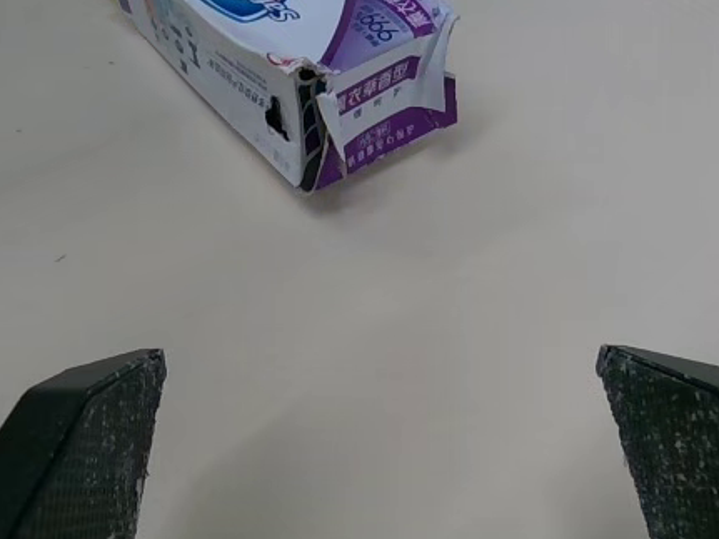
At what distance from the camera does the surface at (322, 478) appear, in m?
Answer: 0.118
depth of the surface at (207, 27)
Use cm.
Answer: 17.7
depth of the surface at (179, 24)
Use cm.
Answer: 19.1
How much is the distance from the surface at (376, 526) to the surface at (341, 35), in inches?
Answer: 4.8
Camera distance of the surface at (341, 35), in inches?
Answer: 6.8
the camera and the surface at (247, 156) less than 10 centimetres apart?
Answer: no
